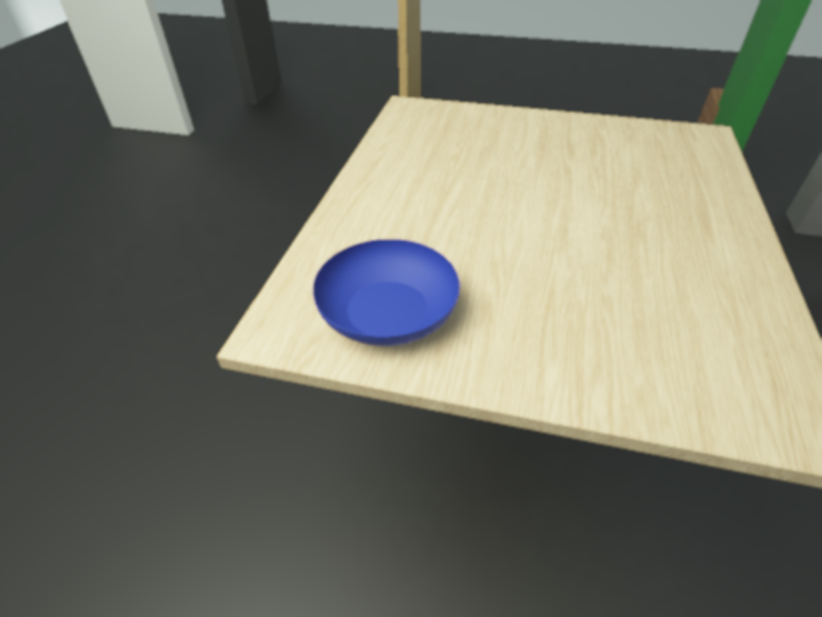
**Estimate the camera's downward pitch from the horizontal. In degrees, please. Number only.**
44

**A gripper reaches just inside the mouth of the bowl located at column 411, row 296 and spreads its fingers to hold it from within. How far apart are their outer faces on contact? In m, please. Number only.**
0.24

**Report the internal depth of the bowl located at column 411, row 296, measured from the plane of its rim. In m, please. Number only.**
0.06

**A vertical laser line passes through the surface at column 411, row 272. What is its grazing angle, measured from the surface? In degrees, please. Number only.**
59

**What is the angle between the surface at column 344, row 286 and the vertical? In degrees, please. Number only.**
60

